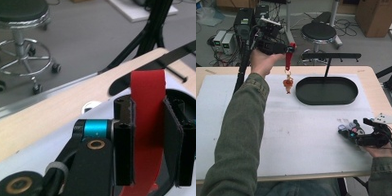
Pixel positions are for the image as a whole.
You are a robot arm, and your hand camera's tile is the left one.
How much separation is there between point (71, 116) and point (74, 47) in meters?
1.220

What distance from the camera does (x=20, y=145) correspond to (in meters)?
0.380

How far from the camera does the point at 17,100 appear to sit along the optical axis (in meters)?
1.190

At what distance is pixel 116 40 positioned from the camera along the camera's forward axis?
1.725 meters

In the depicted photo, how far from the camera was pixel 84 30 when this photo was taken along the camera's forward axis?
5.700ft

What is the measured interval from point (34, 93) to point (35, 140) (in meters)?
0.881

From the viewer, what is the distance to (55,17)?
1.796 m

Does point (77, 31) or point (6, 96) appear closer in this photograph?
point (6, 96)

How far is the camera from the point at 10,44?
138.8cm

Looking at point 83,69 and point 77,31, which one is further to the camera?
point 77,31

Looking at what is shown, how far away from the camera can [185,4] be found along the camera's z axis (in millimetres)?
2517

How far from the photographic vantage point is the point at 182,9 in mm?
2389

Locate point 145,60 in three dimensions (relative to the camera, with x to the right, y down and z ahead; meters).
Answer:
(0.140, -0.112, 0.596)

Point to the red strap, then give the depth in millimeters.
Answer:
(146, 132), 101 millimeters

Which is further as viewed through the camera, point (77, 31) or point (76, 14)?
point (76, 14)

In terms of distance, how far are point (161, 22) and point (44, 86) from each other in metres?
0.820

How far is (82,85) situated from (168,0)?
930 millimetres

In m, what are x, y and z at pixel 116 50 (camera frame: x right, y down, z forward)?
(0.155, -0.375, 1.636)
